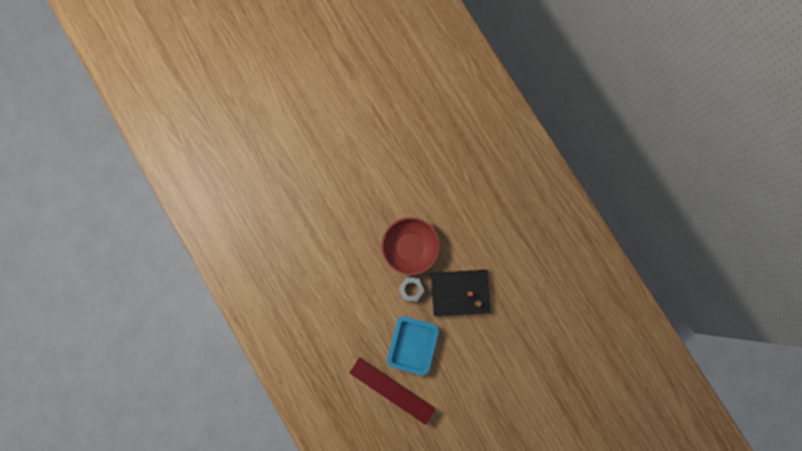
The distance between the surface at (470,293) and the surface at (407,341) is 11.3cm.
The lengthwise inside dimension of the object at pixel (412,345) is 6.1cm.
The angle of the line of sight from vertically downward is 7 degrees.
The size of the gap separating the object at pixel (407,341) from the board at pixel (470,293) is 1.0cm.
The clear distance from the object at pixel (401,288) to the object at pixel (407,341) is 2.3cm.
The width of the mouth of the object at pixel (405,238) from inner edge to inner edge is 7.8cm.
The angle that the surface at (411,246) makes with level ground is 0 degrees.
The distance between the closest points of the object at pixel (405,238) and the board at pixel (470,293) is 1.0cm.
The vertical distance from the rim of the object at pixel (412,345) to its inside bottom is 1.1cm.
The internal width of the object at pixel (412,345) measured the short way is 4.9cm.
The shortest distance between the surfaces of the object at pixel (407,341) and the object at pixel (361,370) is 1.5cm.
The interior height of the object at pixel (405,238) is 2.4cm.
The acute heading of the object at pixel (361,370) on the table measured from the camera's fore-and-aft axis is 56 degrees.
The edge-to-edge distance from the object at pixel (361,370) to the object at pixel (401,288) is 10.3cm.
